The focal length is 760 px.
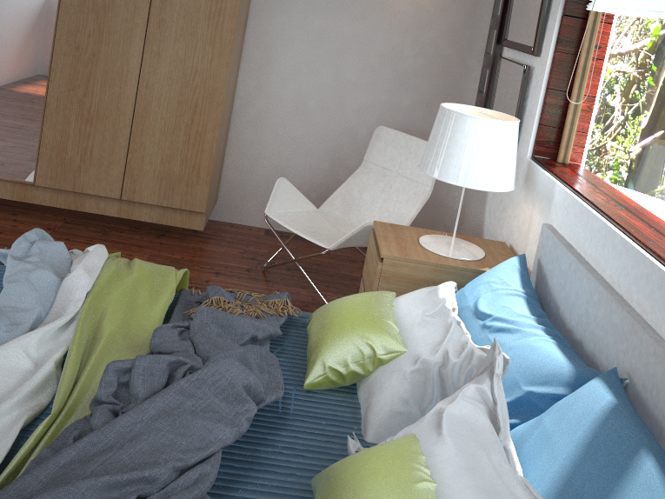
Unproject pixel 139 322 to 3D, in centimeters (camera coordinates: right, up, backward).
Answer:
(-59, -22, -246)

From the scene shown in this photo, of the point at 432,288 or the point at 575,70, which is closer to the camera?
the point at 432,288

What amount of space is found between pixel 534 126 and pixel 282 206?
4.43 feet

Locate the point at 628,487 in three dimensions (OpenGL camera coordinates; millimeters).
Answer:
(637, -499, -1752)

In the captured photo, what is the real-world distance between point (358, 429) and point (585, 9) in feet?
6.65

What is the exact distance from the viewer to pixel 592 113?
303 cm

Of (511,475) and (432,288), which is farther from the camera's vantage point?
(432,288)

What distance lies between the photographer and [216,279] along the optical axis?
3.84 metres

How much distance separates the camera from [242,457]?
205cm

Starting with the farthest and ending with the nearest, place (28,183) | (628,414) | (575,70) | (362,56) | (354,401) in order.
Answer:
(362,56) → (28,183) → (575,70) → (354,401) → (628,414)

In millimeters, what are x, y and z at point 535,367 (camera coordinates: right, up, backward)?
(583, -329, -2274)

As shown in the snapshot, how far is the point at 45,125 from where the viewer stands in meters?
3.86

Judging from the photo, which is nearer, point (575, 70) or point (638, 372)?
point (638, 372)

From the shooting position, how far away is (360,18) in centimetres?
427

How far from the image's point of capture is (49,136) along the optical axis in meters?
3.88

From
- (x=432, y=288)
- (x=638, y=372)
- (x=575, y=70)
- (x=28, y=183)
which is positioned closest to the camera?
(x=638, y=372)

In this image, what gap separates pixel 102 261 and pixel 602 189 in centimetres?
185

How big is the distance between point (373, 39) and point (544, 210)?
5.74 feet

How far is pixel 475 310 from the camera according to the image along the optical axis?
265 cm

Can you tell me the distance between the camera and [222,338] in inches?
91.9

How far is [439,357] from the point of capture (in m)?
2.26

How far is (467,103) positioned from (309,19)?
1070 mm

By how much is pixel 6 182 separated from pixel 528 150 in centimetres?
263
